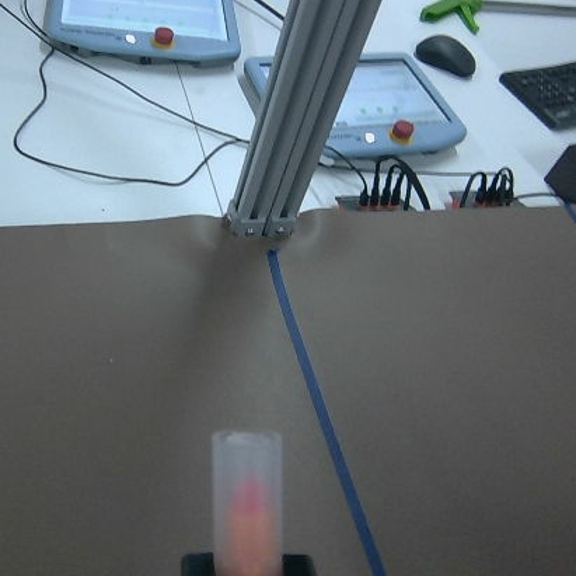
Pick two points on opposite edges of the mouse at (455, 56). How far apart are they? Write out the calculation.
Real size ≈ 10.1 cm
Opposite edges: (420, 43), (474, 64)
Size in pixels = √((474 − 420)² + (64 − 43)²) = 58 px
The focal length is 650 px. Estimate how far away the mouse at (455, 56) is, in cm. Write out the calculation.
Distance from the camera = focal length × real size ÷ size in pixels = 650 × 10.1 ÷ 58 = 113.2 cm
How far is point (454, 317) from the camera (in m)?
0.646
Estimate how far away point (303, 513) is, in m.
0.493
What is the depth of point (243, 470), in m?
0.143
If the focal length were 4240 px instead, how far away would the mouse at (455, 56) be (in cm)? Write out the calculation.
Distance from the camera = focal length × real size ÷ size in pixels = 4240 × 10.1 ÷ 58 = 738.3 cm
